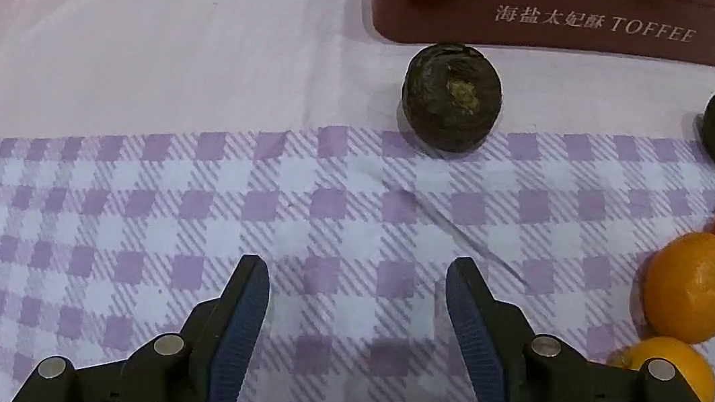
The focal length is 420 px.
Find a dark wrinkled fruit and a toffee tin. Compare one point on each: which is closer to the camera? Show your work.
Dark wrinkled fruit: at (451, 103), depth ~ 14.2 cm
Toffee tin: at (555, 17), depth ~ 16.6 cm
Compare the depths: 14.2 < 16.6
Closer: dark wrinkled fruit
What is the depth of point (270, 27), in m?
0.195
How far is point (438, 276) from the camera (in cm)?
13.5
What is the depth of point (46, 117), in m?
0.176
